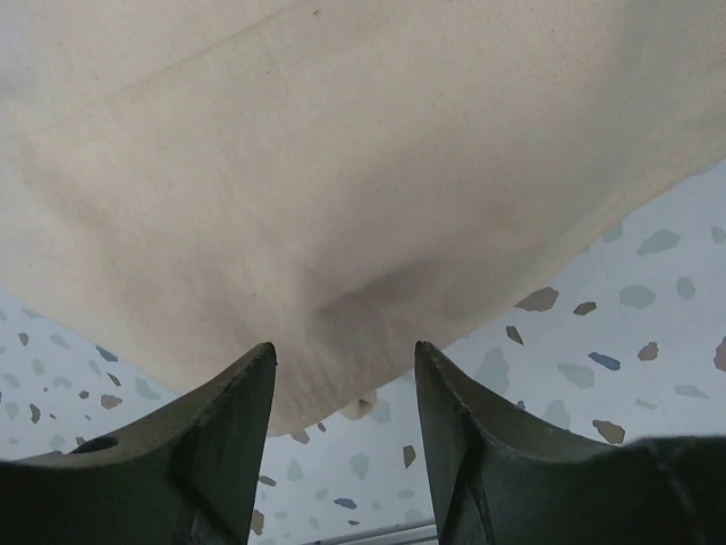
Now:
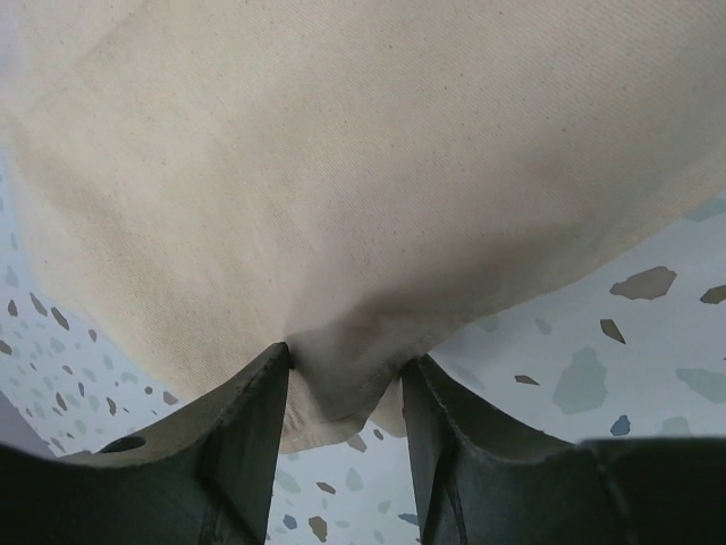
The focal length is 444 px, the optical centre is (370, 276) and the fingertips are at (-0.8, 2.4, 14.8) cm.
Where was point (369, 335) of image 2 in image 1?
[344, 342]
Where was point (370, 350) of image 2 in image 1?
[344, 355]
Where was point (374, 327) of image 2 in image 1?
[349, 335]
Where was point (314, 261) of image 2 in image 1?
[299, 280]
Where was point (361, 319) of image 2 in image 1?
[339, 328]
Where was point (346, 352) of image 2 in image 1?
[322, 357]
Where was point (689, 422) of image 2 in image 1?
[565, 404]
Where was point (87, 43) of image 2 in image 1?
[123, 82]
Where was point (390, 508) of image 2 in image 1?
[327, 494]
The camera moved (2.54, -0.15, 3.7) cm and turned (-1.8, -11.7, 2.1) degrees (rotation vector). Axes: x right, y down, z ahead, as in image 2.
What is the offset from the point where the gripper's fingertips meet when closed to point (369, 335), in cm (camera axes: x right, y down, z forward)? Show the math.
Same point in image 1: (344, 342)
Lens distortion: small
With the camera's turn undone = (344, 342) rotated by (1.8, 11.7, -2.1) degrees = (437, 328)
Disparity in x = 437 - 369 = 68 px
Pixels from centre = 437 - 370 = 67 px
Depth = (focal length * move right - pixels from centre * move ahead) / disparity = (444 * 2.54 - 67 * 3.7) / 68 = (1127.76 - 247.9) / 68 = 879.86 / 68 = 12.9 cm
Right of the camera = (x - centre x) * depth / focal length = (369 - 370) * 12.9 / 444 = 0.0 cm
Down from the camera = (y - centre y) * depth / focal length = (335 - 276) * 12.9 / 444 = 1.7 cm
Offset = (right, down, depth) - fingertips = (0.0, 1.7, 12.9) - (-0.8, 2.4, 14.8) = (0.8, -0.7, -1.9) cm
Is that point where the fingertips would close? no
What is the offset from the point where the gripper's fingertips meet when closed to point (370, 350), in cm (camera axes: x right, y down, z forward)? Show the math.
Same point in image 1: (344, 355)
Lens distortion: small
With the camera's turn undone = (344, 355) rotated by (1.8, 11.7, -2.1) degrees = (438, 341)
Disparity in x = 438 - 370 = 68 px
Pixels from centre = 438 - 370 = 68 px
Depth = (focal length * move right - pixels from centre * move ahead) / disparity = (444 * 2.54 - 68 * 3.7) / 68 = (1127.76 - 251.6) / 68 = 876.16 / 68 = 12.9 cm
Right of the camera = (x - centre x) * depth / focal length = (370 - 370) * 12.9 / 444 = 0.0 cm
Down from the camera = (y - centre y) * depth / focal length = (350 - 276) * 12.9 / 444 = 2.1 cm
Offset = (right, down, depth) - fingertips = (0.0, 2.1, 12.9) - (-0.8, 2.4, 14.8) = (0.8, -0.3, -1.9) cm
Is that point where the fingertips would close? maybe
